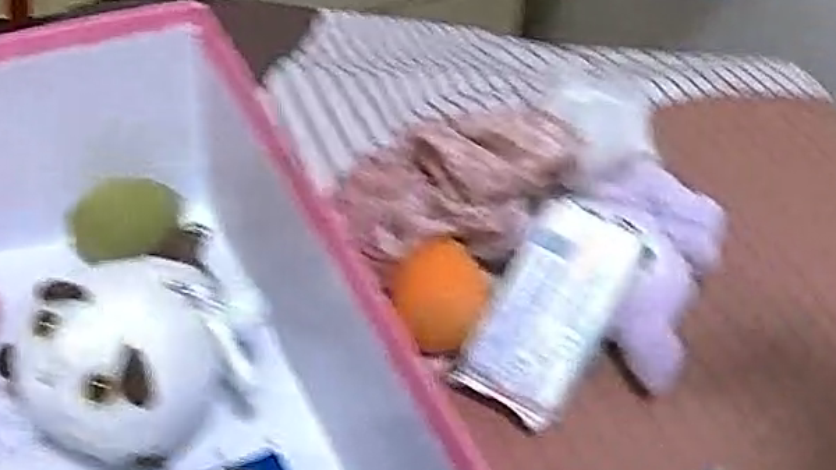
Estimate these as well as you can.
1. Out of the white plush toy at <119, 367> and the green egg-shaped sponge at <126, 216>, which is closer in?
white plush toy
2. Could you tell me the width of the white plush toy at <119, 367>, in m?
0.070
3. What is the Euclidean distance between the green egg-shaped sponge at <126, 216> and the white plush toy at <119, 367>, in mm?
118
